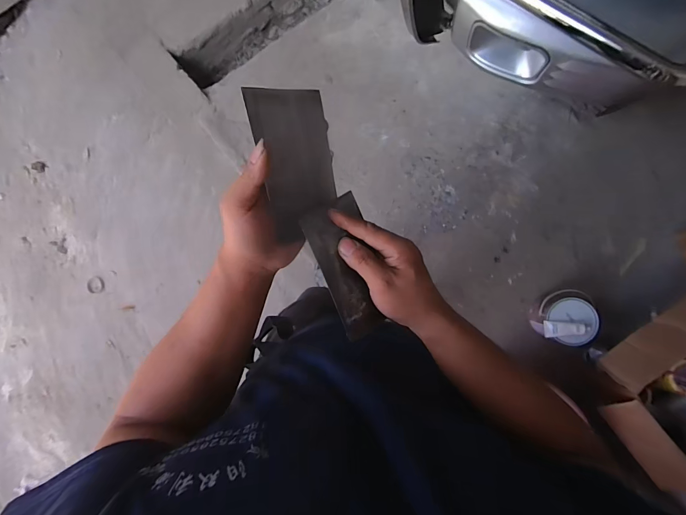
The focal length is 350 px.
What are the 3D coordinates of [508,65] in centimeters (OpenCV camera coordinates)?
(37.8, -43.7, 79.4)

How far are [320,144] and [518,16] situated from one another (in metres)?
0.614

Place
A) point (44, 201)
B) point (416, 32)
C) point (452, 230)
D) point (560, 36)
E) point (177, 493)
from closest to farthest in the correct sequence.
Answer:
1. point (177, 493)
2. point (560, 36)
3. point (416, 32)
4. point (452, 230)
5. point (44, 201)

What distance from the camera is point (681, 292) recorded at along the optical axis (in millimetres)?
1404

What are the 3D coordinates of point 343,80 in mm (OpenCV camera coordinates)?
(3, -761, 1495)

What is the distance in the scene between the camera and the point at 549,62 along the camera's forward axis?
27.88 inches

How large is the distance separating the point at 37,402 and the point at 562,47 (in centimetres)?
275.2

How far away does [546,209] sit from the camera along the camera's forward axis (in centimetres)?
145.8

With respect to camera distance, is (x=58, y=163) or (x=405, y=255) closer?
(x=405, y=255)

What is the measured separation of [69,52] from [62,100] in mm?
258

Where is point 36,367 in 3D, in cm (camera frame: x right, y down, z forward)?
(-171.9, 61.4, 195.3)

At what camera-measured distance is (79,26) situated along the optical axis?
72.32 inches

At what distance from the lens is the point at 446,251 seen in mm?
1449

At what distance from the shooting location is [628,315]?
1.445m

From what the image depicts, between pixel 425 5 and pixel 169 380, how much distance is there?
0.916 metres

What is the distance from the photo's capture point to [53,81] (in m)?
1.970

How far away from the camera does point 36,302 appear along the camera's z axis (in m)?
1.961

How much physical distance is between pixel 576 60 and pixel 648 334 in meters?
0.894

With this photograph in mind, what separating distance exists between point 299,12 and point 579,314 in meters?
1.958

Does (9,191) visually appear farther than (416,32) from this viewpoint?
Yes

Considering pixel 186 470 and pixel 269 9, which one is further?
pixel 269 9

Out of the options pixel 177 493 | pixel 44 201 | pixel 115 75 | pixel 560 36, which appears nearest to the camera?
pixel 177 493

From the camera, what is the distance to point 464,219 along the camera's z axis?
1428mm
